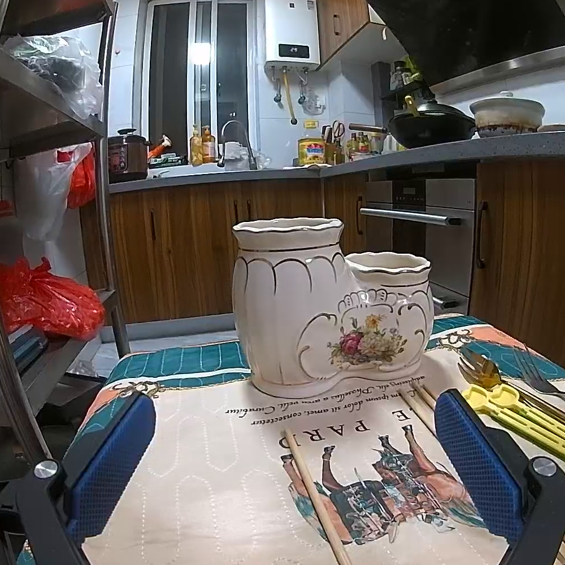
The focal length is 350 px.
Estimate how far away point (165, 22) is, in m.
1.732
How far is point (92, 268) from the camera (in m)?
1.490
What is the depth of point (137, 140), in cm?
151.4
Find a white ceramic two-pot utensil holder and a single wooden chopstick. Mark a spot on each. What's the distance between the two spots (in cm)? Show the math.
White ceramic two-pot utensil holder: at (329, 301), depth ~ 24.4 cm
Single wooden chopstick: at (335, 539), depth ~ 13.8 cm
Difference in the image plane ~ 11.4 cm
Depth difference = 24.4 - 13.8 = 10.6 cm
Total distance = sqrt(difference in the image plane**2 + depth difference**2) = sqrt(11.4**2 + 10.6**2) = 15.6 cm
